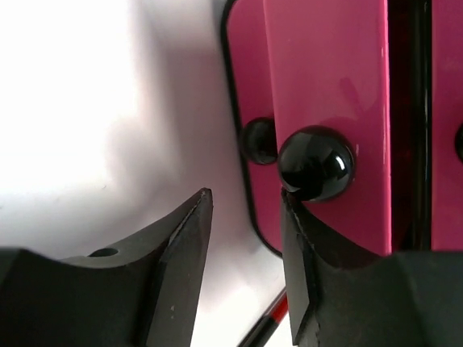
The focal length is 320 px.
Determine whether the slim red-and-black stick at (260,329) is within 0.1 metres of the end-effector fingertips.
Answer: nope
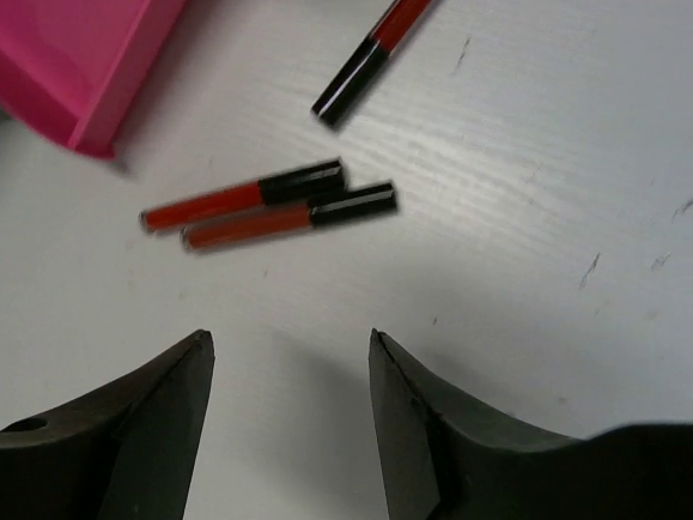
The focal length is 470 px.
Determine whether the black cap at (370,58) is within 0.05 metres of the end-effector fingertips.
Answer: nope
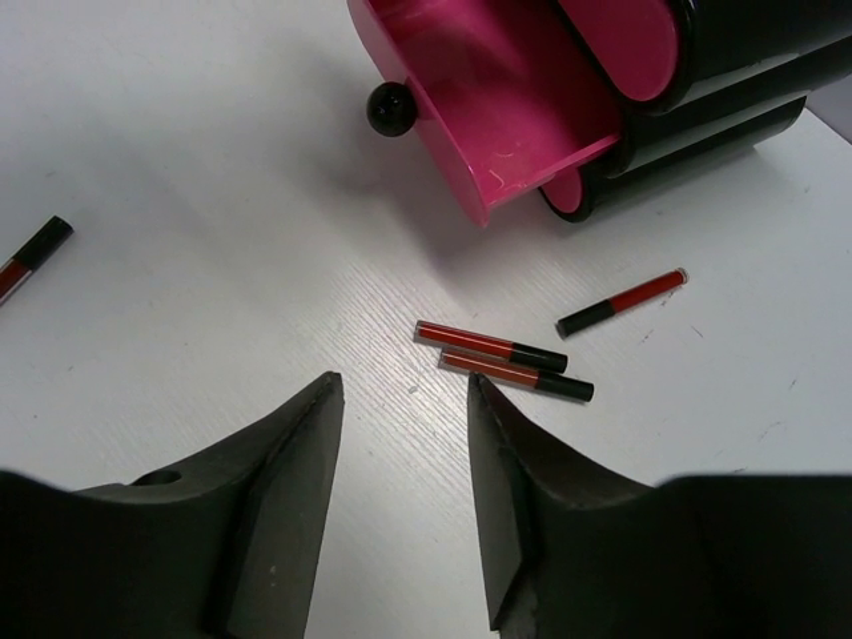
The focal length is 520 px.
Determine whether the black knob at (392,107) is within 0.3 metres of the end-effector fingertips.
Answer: yep
